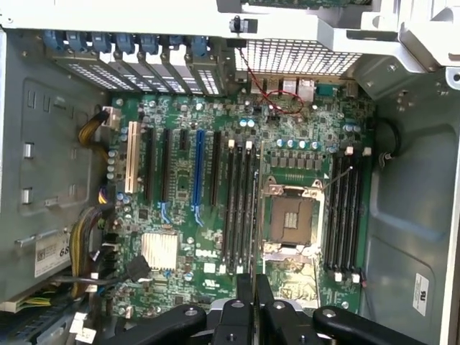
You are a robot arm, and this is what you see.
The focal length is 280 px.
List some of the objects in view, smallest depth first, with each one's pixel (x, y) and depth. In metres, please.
- black yellow cable bundle: [88, 219], 0.277 m
- black yellow cable bundle: [85, 134], 0.287 m
- black cable connector: [138, 268], 0.309 m
- black RAM slot: [359, 164], 0.336 m
- white PCI slot: [134, 127], 0.338 m
- black RAM slot: [348, 212], 0.340 m
- black expansion slot: [343, 215], 0.340 m
- black RAM slot: [217, 136], 0.341 m
- blue expansion slot: [200, 134], 0.342 m
- black RAM slot: [330, 234], 0.342 m
- black RAM slot: [183, 141], 0.342 m
- black RAM slot: [167, 136], 0.343 m
- green computer motherboard: [210, 191], 0.345 m
- CPU socket: [295, 227], 0.345 m
- black RAM slot: [150, 160], 0.346 m
- black RAM slot: [237, 219], 0.347 m
- black RAM slot: [246, 216], 0.347 m
- black RAM slot: [226, 245], 0.348 m

